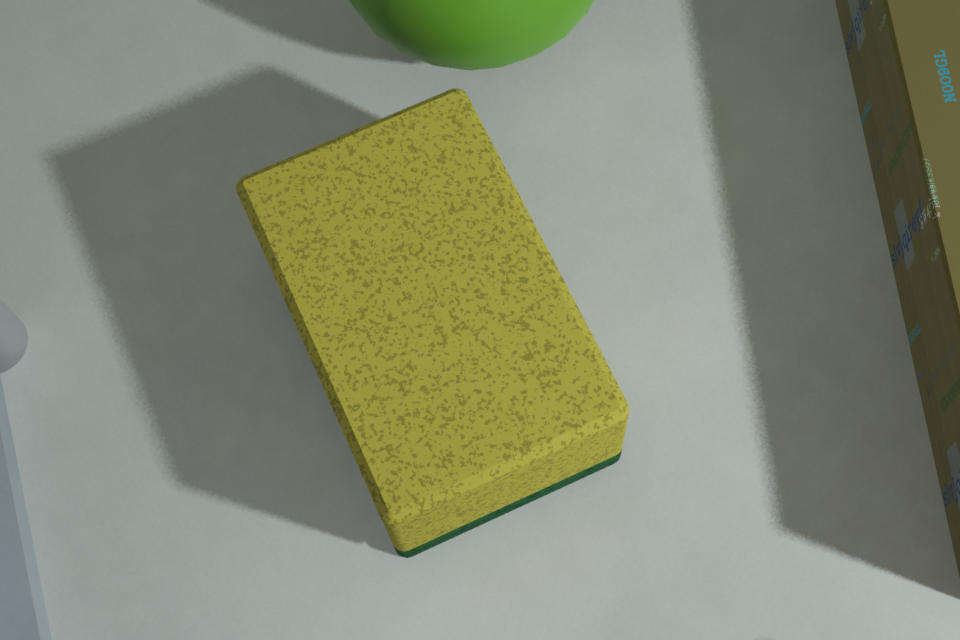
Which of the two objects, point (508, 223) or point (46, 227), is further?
point (46, 227)

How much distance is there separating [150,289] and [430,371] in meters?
0.086

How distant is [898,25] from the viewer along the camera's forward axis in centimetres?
32.7

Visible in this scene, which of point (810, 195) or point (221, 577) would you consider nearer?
point (221, 577)

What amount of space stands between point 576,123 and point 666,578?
11.4 centimetres

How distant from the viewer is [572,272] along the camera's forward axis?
348mm

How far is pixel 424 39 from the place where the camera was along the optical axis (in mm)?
333

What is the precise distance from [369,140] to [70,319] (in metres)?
0.088

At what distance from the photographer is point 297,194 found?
1.042 ft

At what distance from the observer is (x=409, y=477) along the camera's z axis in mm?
294

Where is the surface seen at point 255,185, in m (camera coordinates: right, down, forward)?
(-0.049, -0.029, 0.319)

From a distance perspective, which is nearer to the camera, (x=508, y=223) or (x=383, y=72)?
(x=508, y=223)

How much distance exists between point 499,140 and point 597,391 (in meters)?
0.088

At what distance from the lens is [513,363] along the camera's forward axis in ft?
0.991

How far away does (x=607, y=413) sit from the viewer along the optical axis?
0.976 ft

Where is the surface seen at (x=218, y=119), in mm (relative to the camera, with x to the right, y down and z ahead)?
(-65, -50, 367)

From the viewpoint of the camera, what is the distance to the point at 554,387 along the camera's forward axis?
0.300m
